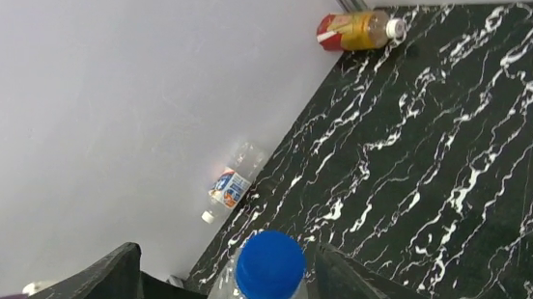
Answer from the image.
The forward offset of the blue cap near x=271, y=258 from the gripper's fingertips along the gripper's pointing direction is 0.3 inches.
